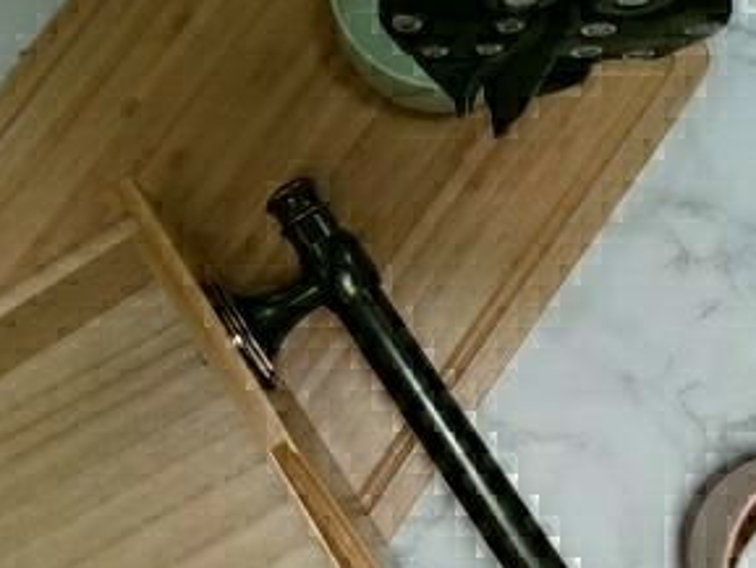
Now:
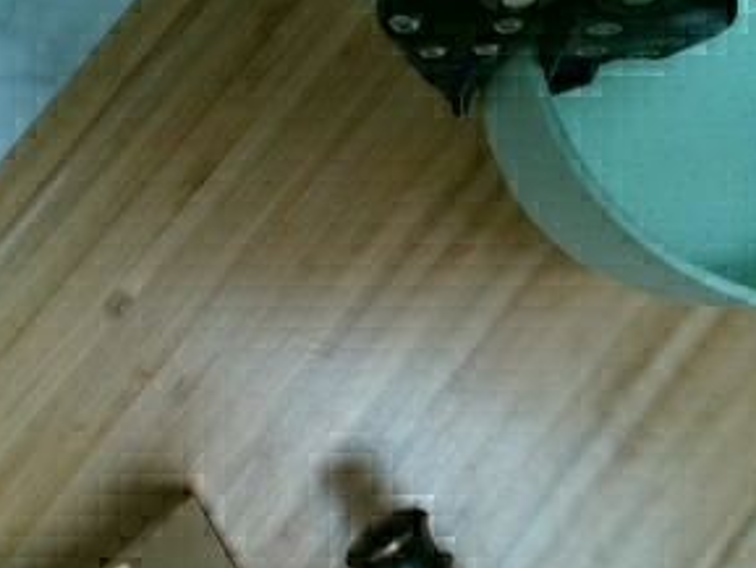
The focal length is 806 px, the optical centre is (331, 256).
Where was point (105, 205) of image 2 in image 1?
[120, 44]
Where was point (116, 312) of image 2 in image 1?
[129, 112]
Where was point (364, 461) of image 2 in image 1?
hidden
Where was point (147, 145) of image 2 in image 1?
[146, 4]
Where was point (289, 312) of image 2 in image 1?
[242, 108]
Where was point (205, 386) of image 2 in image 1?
[189, 157]
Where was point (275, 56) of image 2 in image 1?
out of view
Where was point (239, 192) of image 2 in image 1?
[207, 32]
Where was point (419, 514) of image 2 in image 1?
[308, 177]
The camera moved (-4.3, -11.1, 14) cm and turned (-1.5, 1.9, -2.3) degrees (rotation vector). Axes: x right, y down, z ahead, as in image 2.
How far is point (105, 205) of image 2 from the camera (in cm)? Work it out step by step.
Same point in image 1: (120, 44)
Lens distortion: small
Corrected for the turn = (120, 44) rotated by (1.5, -1.9, 2.3) degrees = (99, 10)
Parallax in y = 10 - 205 = -195 px
Pixels from centre = 10 - 256 = -246 px
Depth = (focal length * move down - pixels from centre * move ahead) / parallax = (806 * (-11.1) - (-246) * 14) / (-195) = (-8946.6 - (-3444)) / (-195) = -5502.6 / (-195) = 28.2 cm
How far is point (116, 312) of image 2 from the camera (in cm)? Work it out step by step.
Same point in image 1: (129, 112)
Lens distortion: small
Corrected for the turn = (129, 112) rotated by (1.5, -1.9, 2.3) degrees = (106, 80)
Parallax in y = 80 - 312 = -232 px
Pixels from centre = 80 - 256 = -176 px
Depth = (focal length * move down - pixels from centre * move ahead) / parallax = (806 * (-11.1) - (-176) * 14) / (-232) = (-8946.6 - (-2464)) / (-232) = -6482.6 / (-232) = 27.9 cm
